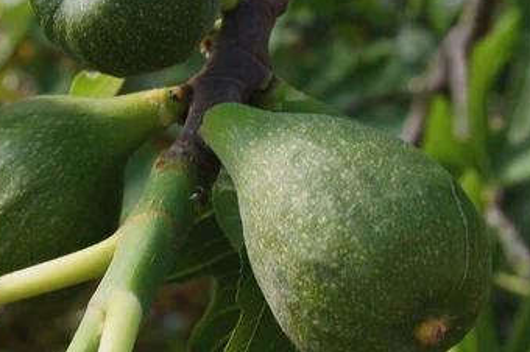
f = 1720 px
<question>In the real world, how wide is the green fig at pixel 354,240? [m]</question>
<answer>Around 0.044 m</answer>
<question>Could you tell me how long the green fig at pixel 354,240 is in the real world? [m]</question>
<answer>Around 0.066 m</answer>
